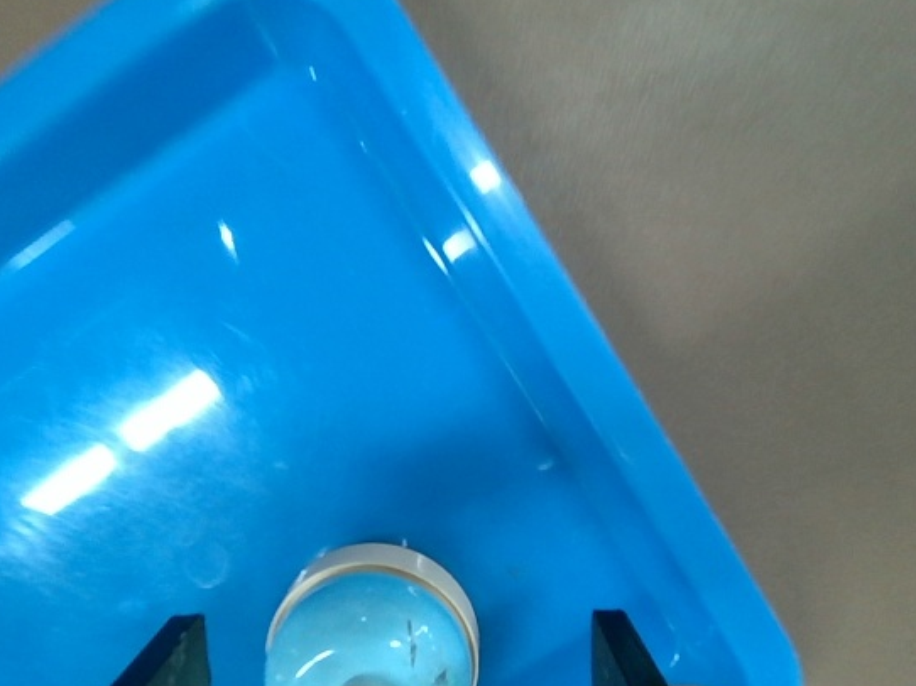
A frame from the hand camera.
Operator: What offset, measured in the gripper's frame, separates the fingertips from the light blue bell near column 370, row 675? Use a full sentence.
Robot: My fingers reach the light blue bell near column 370, row 675 once I move 0.008 m left, 0.016 m down and 0.005 m forward.
